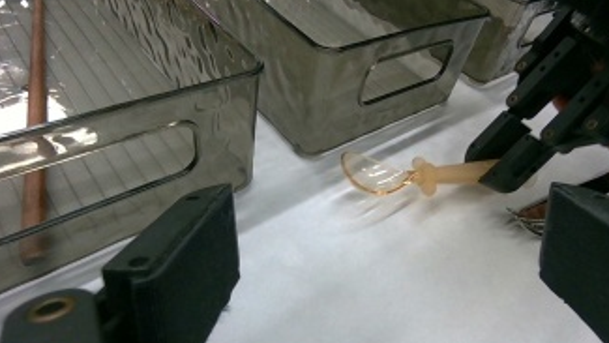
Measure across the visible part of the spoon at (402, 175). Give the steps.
True size ≈ 8.3 cm
Endpoints: (343, 172), (479, 179)
Size in the image = √((479 - 343)² + (179 - 172)²) = 136 px
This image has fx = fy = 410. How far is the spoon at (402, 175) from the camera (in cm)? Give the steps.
Distance from the camera = focal length · true size / size in the image = 410 · 8.3 / 136 = 25.0 cm
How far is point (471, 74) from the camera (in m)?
0.360
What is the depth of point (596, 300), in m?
0.082
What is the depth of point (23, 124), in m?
0.222
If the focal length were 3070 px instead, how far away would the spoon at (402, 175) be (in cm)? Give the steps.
Distance from the camera = focal length · true size / size in the image = 3070 · 8.3 / 136 = 187.4 cm
